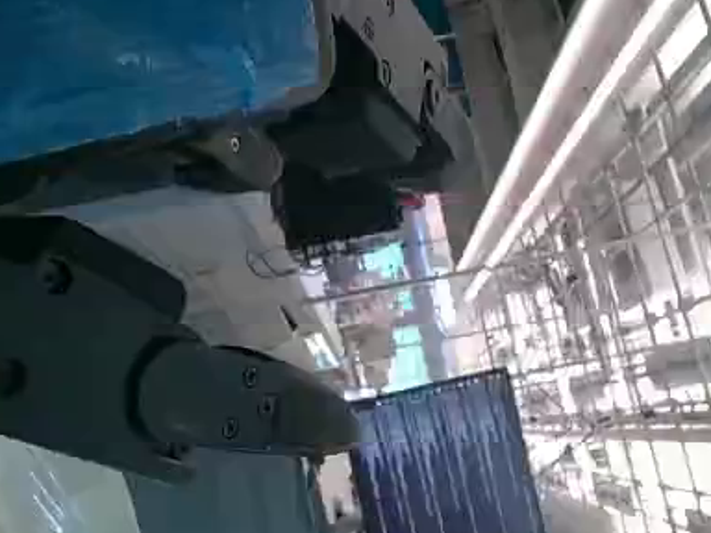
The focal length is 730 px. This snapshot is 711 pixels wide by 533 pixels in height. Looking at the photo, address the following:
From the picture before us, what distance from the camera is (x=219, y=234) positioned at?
2.399 metres

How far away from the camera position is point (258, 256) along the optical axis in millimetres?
2624

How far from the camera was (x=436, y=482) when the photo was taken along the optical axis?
1491mm

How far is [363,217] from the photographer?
2.428 meters
